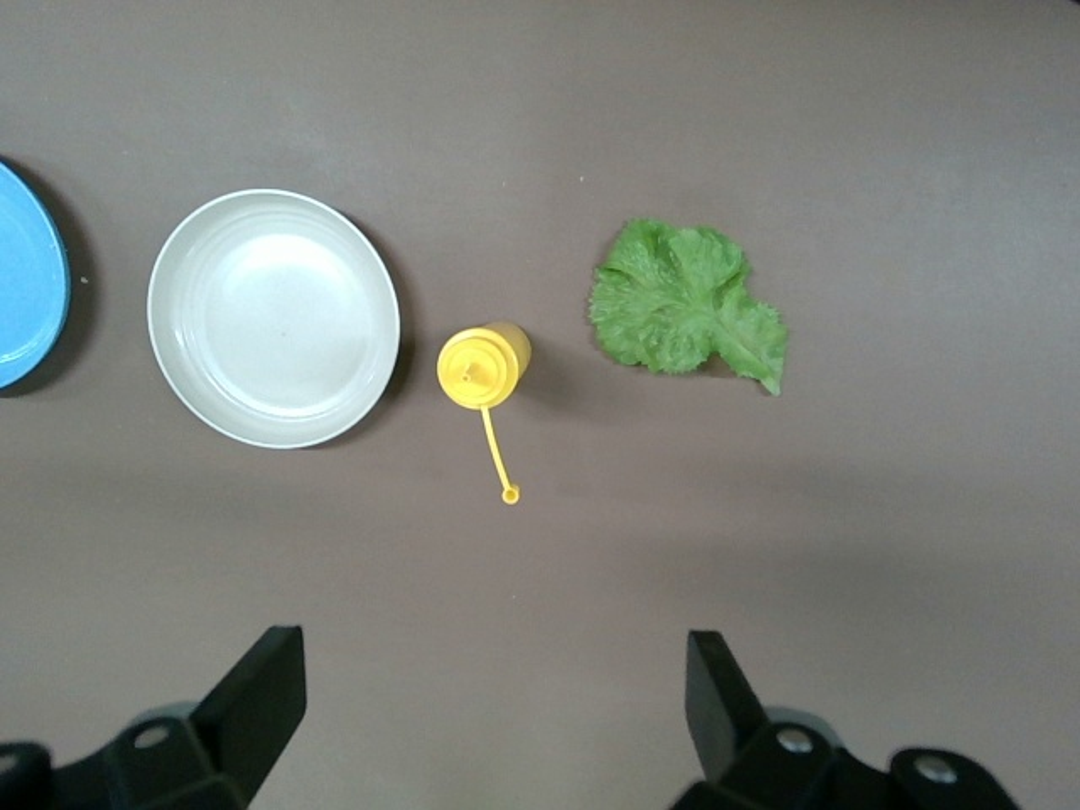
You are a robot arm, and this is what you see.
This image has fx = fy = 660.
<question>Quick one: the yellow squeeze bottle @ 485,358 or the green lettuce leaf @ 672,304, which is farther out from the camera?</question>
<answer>I'd go with the green lettuce leaf.</answer>
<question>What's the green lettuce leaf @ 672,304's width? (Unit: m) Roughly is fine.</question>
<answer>About 0.14 metres across.</answer>
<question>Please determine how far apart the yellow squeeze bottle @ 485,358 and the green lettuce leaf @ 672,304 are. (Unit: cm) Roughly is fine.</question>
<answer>About 19 centimetres apart.</answer>
